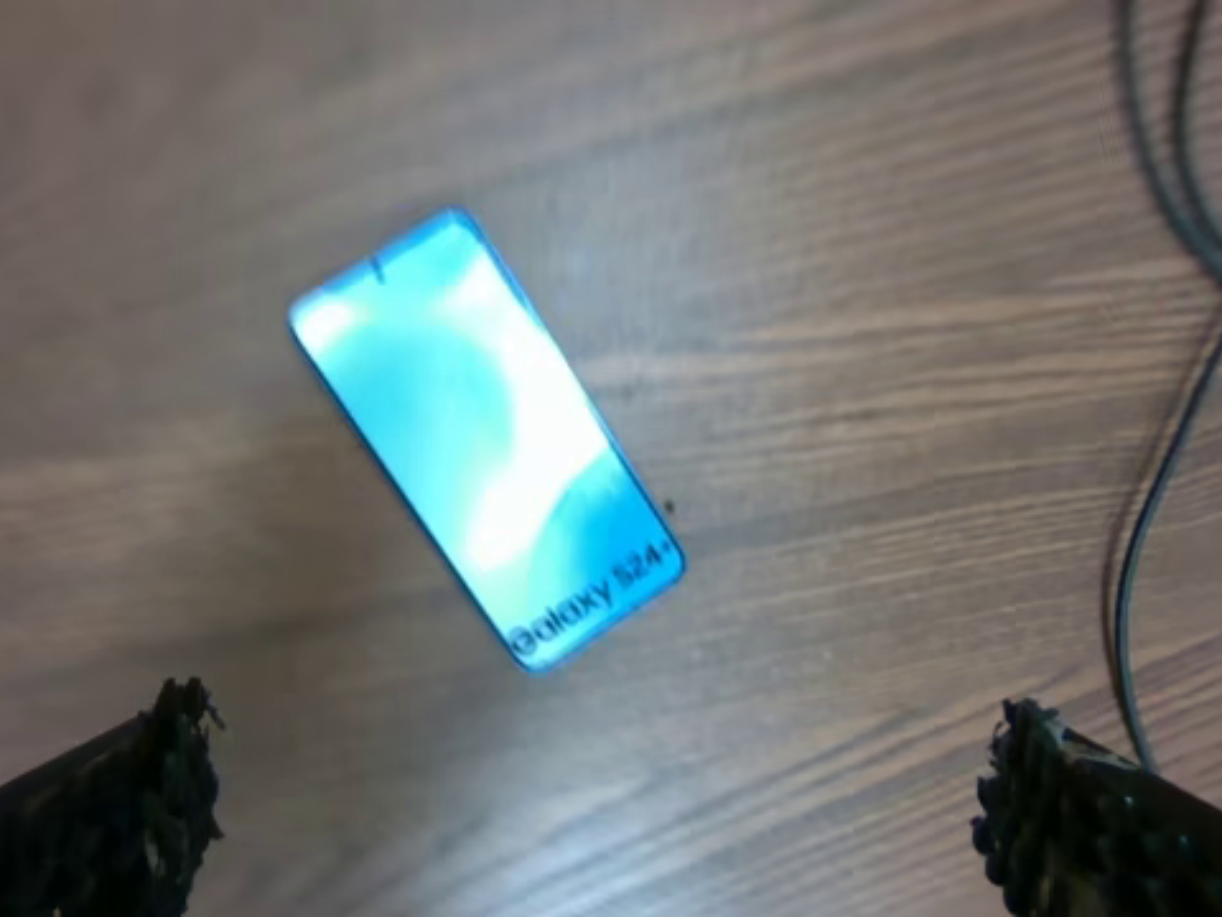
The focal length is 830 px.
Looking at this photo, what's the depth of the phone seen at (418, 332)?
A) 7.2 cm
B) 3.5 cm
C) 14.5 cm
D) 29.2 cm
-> D) 29.2 cm
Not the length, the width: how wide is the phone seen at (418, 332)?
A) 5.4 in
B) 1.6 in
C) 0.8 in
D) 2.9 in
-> D) 2.9 in
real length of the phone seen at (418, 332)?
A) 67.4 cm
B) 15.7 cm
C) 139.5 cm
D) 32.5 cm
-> B) 15.7 cm
